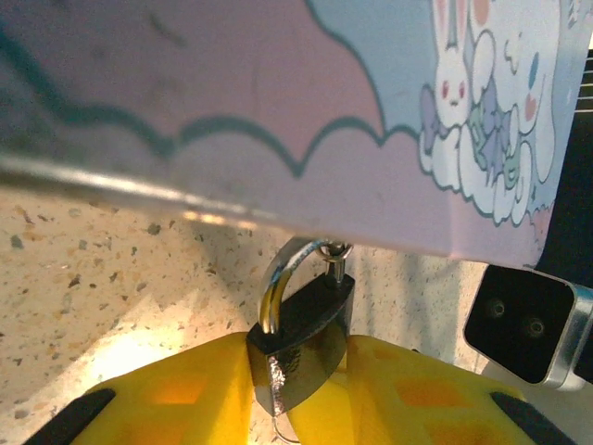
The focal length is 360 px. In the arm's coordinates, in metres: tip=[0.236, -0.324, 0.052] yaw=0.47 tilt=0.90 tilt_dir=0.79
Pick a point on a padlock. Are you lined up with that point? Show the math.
Padlock: pixel (300, 338)
Spot straight below the gripper: (211, 309)
Error right in the image ~ -0.005 m, after correcting for the viewing angle (in raw pixels, the point is right of the landing spot)
Error up in the image ~ 0.009 m, after correcting for the viewing angle (in raw pixels, the point is below the landing spot)
Image right, in the arm's axes = (cos(yaw), sin(yaw)) = (cos(0.47), sin(0.47)) = (0.892, 0.453)
Image up, in the arm's axes = (-sin(yaw), cos(yaw)) = (-0.453, 0.892)
Move = error right * image right + error up * image up = -0.005 * (0.892, 0.453) + 0.009 * (-0.453, 0.892) = (-0.009, 0.006) m
Target = tip + move = (0.236, -0.324) + (-0.009, 0.006) = (0.227, -0.318) m
Distance to move = sqrt((-0.009)**2 + 0.006**2) = 0.011 m
Lined up (within 0.02 m)? 0.011 < 0.02, so yes
